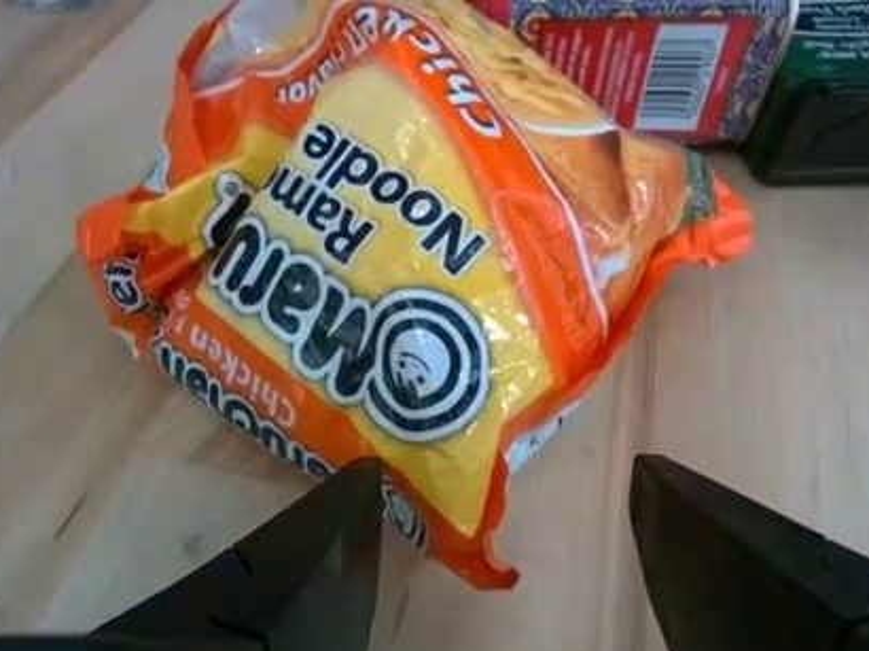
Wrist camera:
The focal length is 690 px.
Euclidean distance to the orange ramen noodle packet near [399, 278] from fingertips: 0.040 metres
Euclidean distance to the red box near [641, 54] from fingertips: 0.133 metres
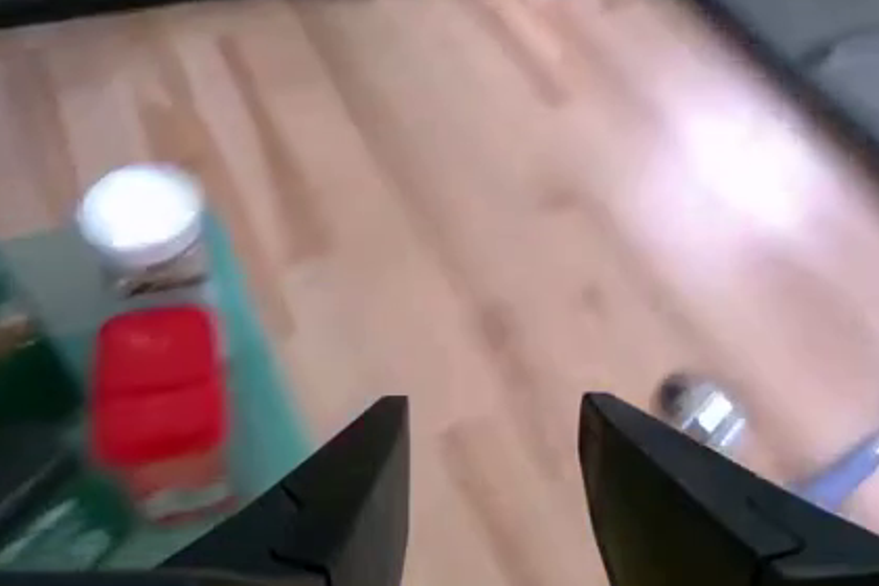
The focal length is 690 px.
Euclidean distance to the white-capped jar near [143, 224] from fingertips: 0.213 metres
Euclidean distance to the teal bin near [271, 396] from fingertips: 0.220 metres
